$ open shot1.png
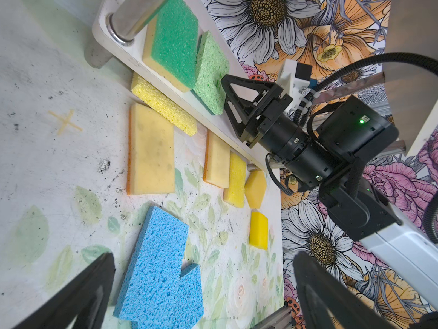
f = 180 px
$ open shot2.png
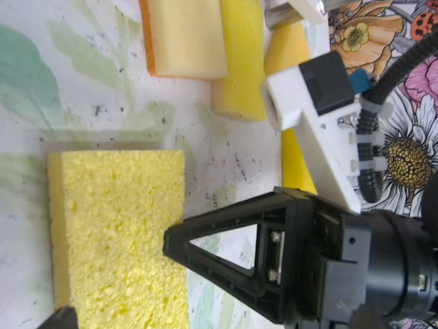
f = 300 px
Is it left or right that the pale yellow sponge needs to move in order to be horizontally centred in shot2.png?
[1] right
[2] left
1

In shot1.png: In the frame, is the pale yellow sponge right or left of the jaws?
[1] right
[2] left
2

